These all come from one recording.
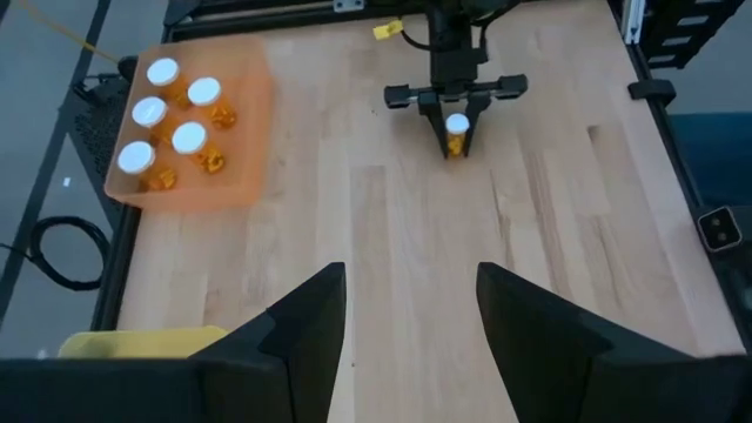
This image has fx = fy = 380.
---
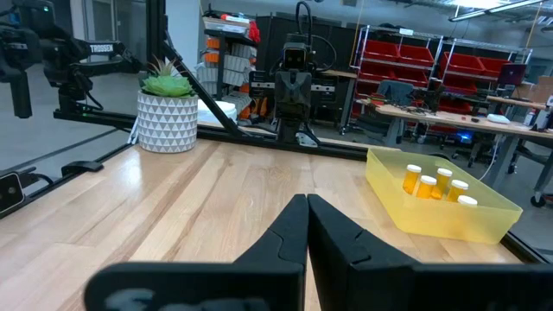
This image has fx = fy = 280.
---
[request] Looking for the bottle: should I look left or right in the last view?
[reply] right
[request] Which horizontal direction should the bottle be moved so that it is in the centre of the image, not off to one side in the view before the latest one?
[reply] right
